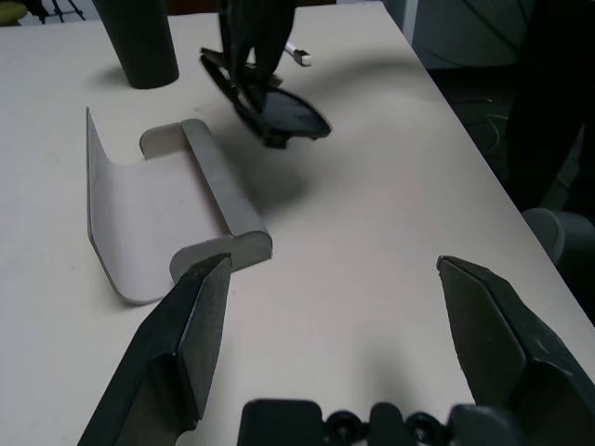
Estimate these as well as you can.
Seen from the camera, pixel column 20, row 404 lies at a depth of 15.8 centimeters.
Measured in 3D, the distance from pixel column 112, row 234 to pixel column 20, row 404 is 9.8 centimeters.
Between pixel column 112, row 234 and pixel column 294, row 416, the nearer to the camera turns out to be pixel column 294, row 416.
As the crow flies, pixel column 405, row 59 to pixel column 509, row 279 is 32.8 centimeters.
Of the two, pixel column 509, row 279 and pixel column 405, row 59, the farther is pixel column 405, row 59.
